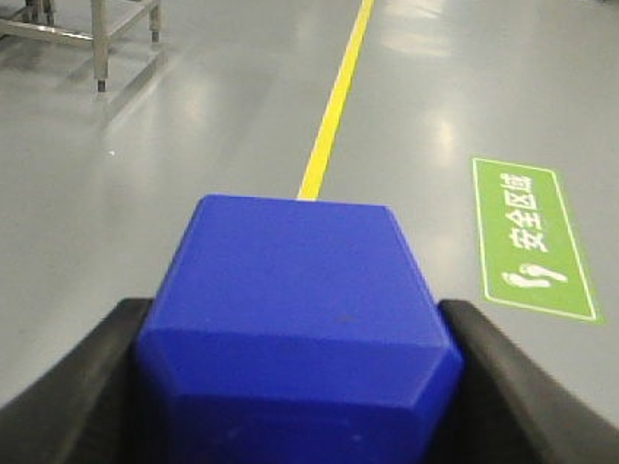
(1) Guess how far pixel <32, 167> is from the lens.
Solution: About 6.7ft.
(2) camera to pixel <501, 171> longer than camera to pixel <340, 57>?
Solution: no
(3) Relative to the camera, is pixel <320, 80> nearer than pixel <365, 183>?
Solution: no
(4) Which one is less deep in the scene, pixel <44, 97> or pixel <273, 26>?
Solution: Pixel <44, 97> is in front.
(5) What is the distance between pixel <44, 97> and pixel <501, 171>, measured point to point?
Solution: Looks like 5.1ft.
